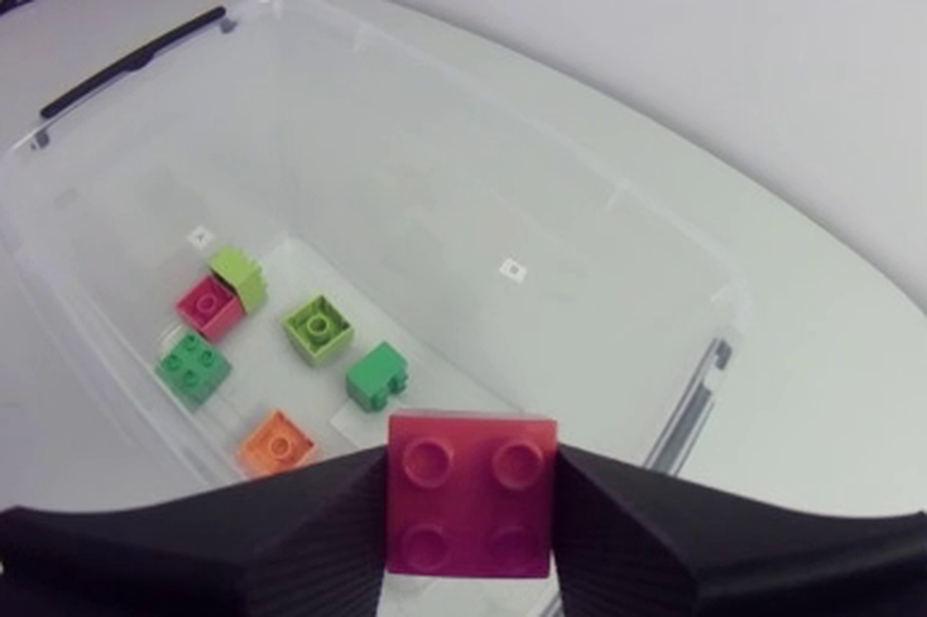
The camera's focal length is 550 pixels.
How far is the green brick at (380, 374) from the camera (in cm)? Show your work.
Actual span ~ 3.5 cm
Edges: (355, 400), (399, 356)
Apparent span = sqrt((399 - 355)**2 + (400 - 356)**2) = 62 px
Depth = focal length * actual span / apparent span = 550 * 3.5 / 62 = 31.0 cm
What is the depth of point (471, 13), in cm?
54.4
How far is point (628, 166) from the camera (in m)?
0.478
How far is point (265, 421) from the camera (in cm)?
28.2
